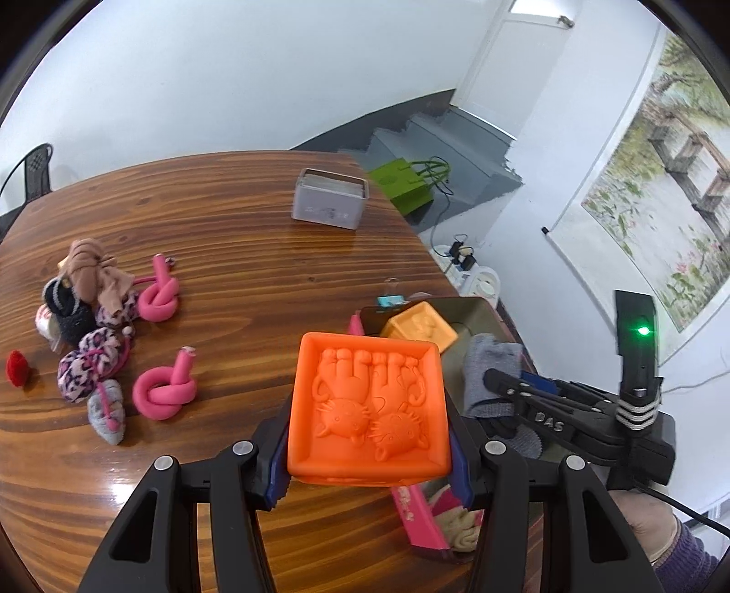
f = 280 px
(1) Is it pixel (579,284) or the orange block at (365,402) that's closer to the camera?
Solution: The orange block at (365,402) is closer.
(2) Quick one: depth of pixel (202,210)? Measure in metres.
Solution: Its depth is about 0.369 m.
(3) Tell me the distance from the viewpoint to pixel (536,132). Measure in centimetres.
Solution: It's about 94.8 cm away.
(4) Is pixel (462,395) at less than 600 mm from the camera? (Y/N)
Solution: Y.
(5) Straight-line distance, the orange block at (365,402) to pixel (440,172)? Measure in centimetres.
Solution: Approximately 125.9 cm.
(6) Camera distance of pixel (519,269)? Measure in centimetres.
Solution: 119.8 cm, roughly.
